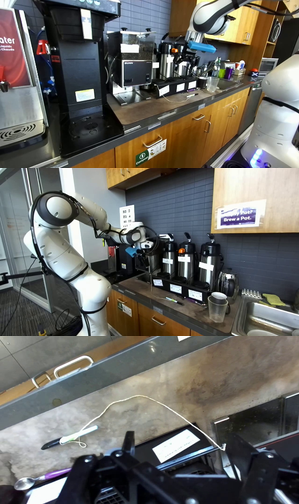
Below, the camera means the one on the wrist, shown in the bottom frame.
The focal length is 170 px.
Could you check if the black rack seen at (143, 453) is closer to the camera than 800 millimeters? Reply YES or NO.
YES
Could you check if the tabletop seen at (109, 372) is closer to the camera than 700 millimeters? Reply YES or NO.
YES
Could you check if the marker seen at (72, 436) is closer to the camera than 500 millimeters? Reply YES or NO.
YES
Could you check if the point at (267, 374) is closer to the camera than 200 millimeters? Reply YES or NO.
NO
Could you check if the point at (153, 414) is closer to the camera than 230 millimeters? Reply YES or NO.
NO
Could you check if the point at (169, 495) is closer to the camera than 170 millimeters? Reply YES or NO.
YES
